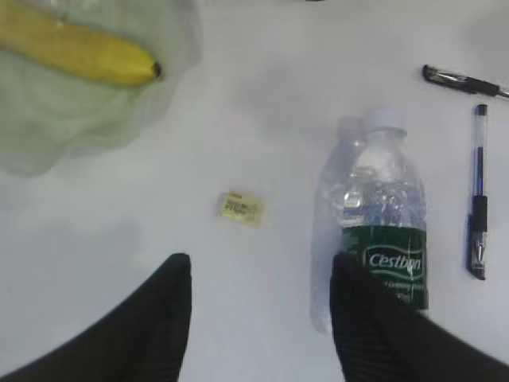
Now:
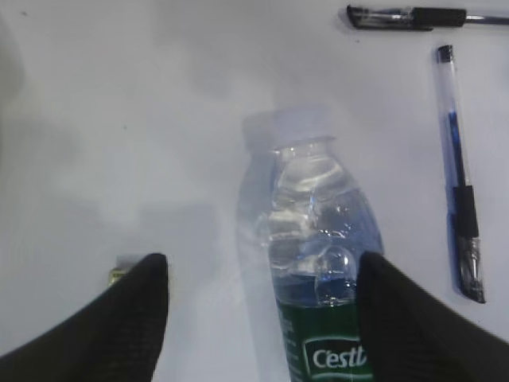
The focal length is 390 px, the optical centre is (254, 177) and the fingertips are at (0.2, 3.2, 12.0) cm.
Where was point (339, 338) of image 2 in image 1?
[392, 247]
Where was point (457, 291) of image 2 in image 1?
[464, 270]
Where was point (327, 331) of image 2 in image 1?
[384, 242]
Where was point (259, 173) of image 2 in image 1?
[341, 156]
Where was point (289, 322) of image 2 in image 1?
[356, 238]
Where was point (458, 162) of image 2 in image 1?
[479, 179]
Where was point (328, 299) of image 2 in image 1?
[390, 222]
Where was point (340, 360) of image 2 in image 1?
[389, 262]
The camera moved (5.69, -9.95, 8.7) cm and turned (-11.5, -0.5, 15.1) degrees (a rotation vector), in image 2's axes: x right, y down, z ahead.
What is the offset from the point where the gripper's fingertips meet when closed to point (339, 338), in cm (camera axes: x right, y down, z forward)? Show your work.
Match in image 1: (392, 247)
Lens distortion: small
Corrected for the turn = (392, 247) rotated by (11.5, 0.5, -15.1) degrees = (398, 130)
Parallax in y = 130 − 338 = -208 px
Pixels from centre = 130 − 177 = -47 px
Depth = (focal length × move down − pixels from centre × move ahead) ÷ parallax = (390 × (-9.95) − (-47) × 8.7) ÷ (-208) = (-3880.5 − (-408.9)) ÷ (-208) = -3471.6 ÷ (-208) = 16.7 cm
Right of the camera = (x − centre x) × depth ÷ focal length = (339 − 254) × 16.7 ÷ 390 = 3.6 cm
Down from the camera = (y − centre y) × depth ÷ focal length = (338 − 177) × 16.7 ÷ 390 = 6.9 cm
Offset = (right, down, depth) − fingertips = (3.6, 6.9, 16.7) − (0.2, 3.2, 12.0) = (3.4, 3.7, 4.7) cm
Between the fingers? no
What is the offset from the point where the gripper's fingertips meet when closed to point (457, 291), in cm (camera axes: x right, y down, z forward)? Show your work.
Match in image 1: (464, 270)
Lens distortion: small
Corrected for the turn = (464, 270) rotated by (11.5, 0.5, -15.1) degrees = (472, 134)
Parallax in y = 134 − 291 = -157 px
Pixels from centre = 134 − 177 = -43 px
Depth = (focal length × move down − pixels from centre × move ahead) ÷ parallax = (390 × (-9.95) − (-43) × 8.7) ÷ (-157) = (-3880.5 − (-374.1)) ÷ (-157) = -3506.4 ÷ (-157) = 22.3 cm
Right of the camera ≈ 11.4 cm
Down from the camera ≈ 6.4 cm
Offset = (right, down, depth) − fingertips = (11.4, 6.4, 22.3) − (0.2, 3.2, 12.0) = (11.2, 3.2, 10.3) cm
Between the fingers? no
